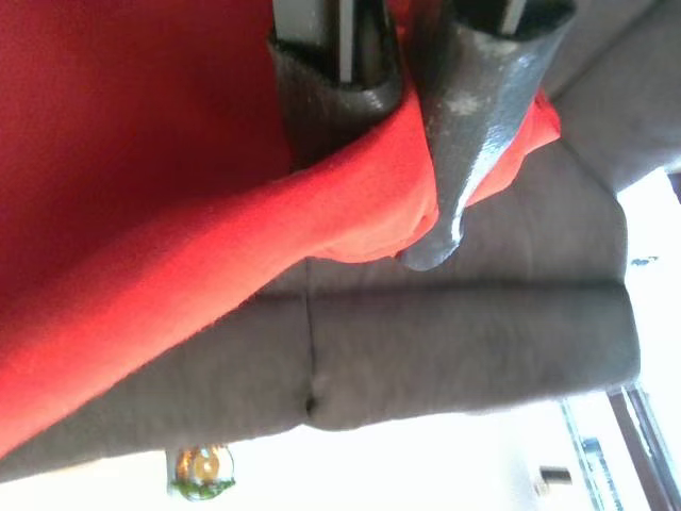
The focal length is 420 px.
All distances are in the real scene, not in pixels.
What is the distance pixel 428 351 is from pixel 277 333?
0.803ft

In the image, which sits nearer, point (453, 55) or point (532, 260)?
point (453, 55)

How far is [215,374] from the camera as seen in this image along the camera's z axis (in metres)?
0.58

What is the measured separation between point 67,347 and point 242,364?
21.07 inches

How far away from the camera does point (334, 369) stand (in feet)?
2.14

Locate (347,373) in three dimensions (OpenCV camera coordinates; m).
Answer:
(0.006, 0.173, 0.653)

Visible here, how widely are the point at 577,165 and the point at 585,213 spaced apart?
99mm

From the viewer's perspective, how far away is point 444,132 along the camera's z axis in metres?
0.06

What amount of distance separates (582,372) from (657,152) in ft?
1.52

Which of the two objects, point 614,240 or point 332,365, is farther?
point 614,240

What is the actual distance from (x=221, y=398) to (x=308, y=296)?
202mm

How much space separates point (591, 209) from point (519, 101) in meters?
0.92

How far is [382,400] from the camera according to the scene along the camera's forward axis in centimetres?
67.1

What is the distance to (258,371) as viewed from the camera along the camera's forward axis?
608 millimetres

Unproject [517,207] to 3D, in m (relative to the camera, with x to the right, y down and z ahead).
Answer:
(0.331, -0.105, 0.796)

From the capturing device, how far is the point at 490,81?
59 millimetres

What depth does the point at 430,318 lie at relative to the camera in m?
0.70

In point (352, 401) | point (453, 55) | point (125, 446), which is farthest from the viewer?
point (352, 401)

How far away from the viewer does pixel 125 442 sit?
555 millimetres

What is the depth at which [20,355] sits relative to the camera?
0.285 ft

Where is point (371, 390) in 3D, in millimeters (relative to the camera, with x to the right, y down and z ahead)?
(44, 202, 661)

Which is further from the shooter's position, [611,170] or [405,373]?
[611,170]

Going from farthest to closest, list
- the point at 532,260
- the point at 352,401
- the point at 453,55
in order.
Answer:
the point at 532,260 → the point at 352,401 → the point at 453,55
